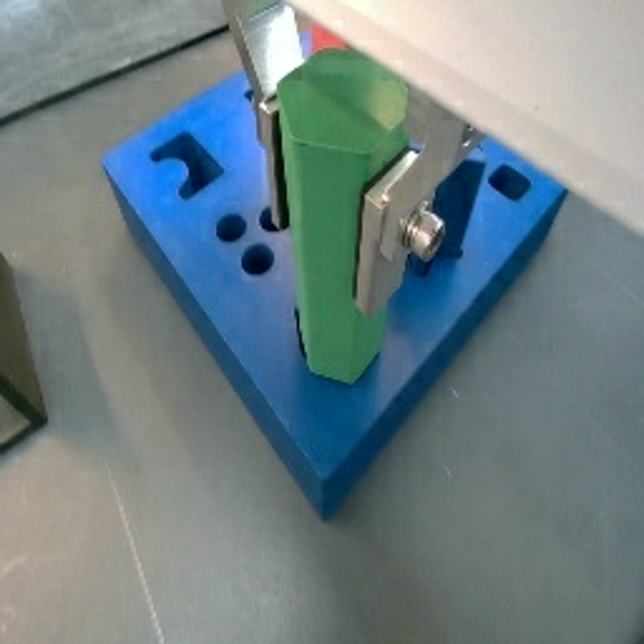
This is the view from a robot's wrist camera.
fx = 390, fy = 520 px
Seen from the camera, the surface at (x=89, y=262) lies at a depth of 11.5 in.
Seen from the camera, the surface at (x=574, y=240) lies at a depth of 11.5 in.
Seen from the camera, the surface at (x=411, y=413) lies at a depth of 9.2 in.
Seen from the camera, the surface at (x=328, y=91) lies at a depth of 4.9 in.
Seen from the camera, the surface at (x=320, y=592) lies at a depth of 7.6 in.
Seen from the camera, the surface at (x=574, y=454) lies at a depth of 8.7 in.
